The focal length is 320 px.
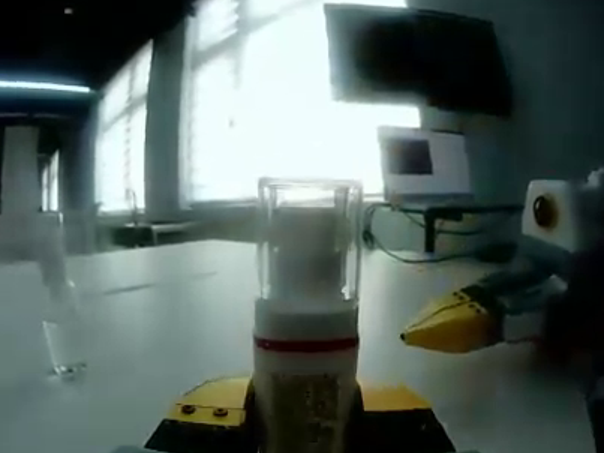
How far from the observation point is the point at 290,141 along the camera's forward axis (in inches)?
65.31

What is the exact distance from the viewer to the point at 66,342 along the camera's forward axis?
17.8 centimetres

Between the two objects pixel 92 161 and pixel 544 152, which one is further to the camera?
pixel 92 161

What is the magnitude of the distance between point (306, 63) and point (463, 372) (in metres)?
1.701

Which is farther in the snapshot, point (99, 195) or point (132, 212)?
point (99, 195)

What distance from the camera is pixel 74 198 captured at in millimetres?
3766

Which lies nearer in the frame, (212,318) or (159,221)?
(212,318)

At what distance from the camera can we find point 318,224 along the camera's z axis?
0.257ft

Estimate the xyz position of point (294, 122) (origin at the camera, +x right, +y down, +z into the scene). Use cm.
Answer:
(-3.7, -55.5, 163.7)

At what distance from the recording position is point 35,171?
3.574 meters

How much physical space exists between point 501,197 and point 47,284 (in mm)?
1169

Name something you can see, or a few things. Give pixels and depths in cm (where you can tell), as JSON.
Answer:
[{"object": "clear cover", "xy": [309, 242]}, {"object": "pump bottle", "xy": [306, 404], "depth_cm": 7.6}]

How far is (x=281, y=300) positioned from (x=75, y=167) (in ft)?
16.407

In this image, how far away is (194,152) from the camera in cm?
219.6

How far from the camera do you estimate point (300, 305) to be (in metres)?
0.077

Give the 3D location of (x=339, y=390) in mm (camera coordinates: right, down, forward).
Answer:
(10, 44, 77)

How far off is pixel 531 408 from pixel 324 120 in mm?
1534

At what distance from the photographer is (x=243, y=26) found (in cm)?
186.6
